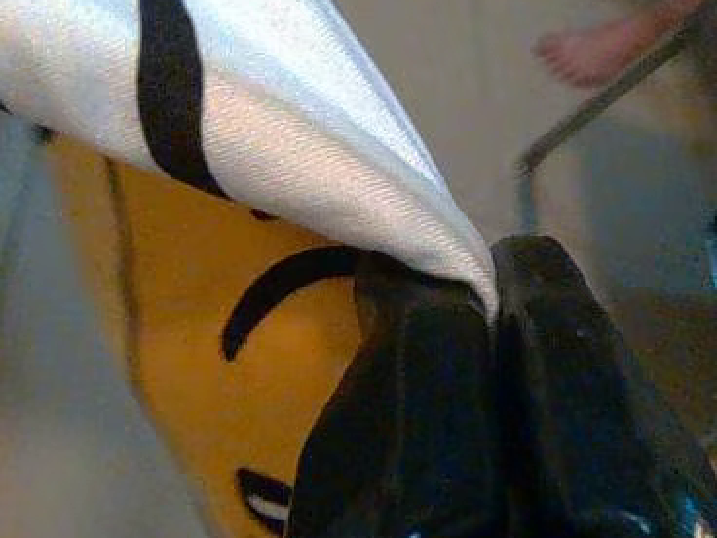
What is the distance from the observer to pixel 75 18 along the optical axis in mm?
75

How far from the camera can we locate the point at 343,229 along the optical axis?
7.7 cm

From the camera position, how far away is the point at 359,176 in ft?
0.249

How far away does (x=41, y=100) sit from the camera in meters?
0.076

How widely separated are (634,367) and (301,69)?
0.140 feet

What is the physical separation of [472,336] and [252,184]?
25 mm

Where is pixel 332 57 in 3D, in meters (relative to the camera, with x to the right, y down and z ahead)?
(-0.003, -0.022, 0.081)

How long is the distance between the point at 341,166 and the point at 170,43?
0.020 meters

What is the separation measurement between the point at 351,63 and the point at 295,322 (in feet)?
0.145

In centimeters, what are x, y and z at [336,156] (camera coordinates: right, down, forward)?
(-0.2, -1.1, 7.6)

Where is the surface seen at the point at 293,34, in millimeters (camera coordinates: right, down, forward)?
(-7, -24, 79)

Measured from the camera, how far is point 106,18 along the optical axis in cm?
7.5

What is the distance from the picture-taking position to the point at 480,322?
0.075m

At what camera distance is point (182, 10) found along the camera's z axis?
0.250 feet

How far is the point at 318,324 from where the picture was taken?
0.111 m

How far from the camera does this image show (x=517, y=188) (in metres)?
0.914
